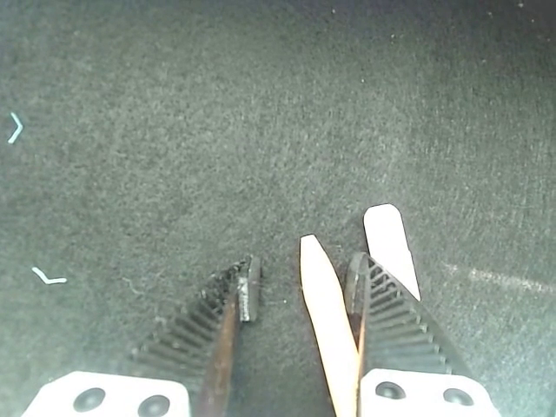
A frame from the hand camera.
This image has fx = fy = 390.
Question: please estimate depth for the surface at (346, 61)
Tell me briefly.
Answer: 12.2 cm or so.

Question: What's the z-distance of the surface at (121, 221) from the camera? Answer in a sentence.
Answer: I'd say 11.3 cm.

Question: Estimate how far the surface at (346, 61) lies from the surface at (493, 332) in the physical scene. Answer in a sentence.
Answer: I get 9.5 cm.

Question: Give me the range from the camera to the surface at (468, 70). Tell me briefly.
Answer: 12.5 cm from the camera.

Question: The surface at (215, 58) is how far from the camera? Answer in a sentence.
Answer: The camera is 11.9 cm from the surface at (215, 58).

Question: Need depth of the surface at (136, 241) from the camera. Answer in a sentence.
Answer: I'd say 11.3 cm.

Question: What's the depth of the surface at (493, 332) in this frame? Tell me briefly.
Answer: 12.3 cm from the camera.

